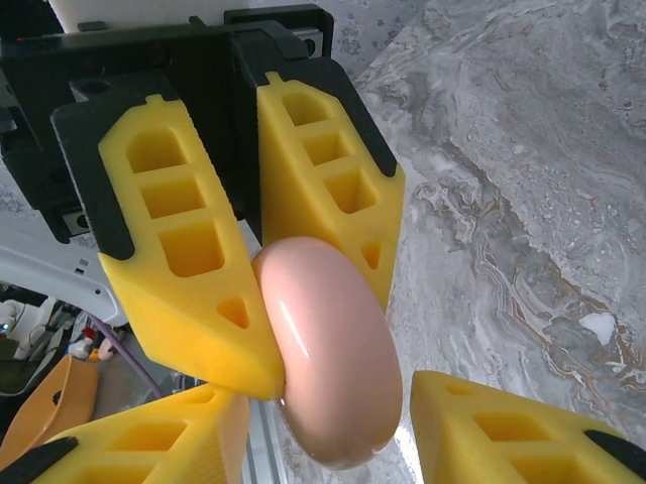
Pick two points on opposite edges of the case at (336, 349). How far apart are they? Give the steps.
True span: about 2.0 cm
Opposite edges: (282, 359), (392, 339)
Span in pixels = sqrt((392 - 282)^2 + (359 - 339)^2) = 112 px
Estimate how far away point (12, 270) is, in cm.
38.3
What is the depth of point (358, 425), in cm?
6.6
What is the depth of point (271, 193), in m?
0.10
